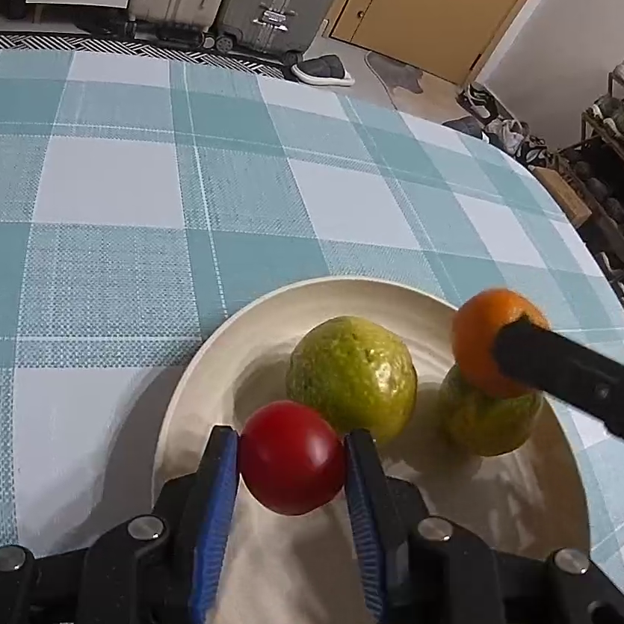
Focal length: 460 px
Question: Estimate the red tomato's real width, not how big it looks in the image.
Answer: The width across the red tomato works out to 1.1 inches.

Question: In terms of distance to the camera, which is greater: the greener round fruit at pixel (351, 368) or the red tomato?
Answer: Looking at the greener round fruit at pixel (351, 368) and the red tomato, the one further back is the greener round fruit.

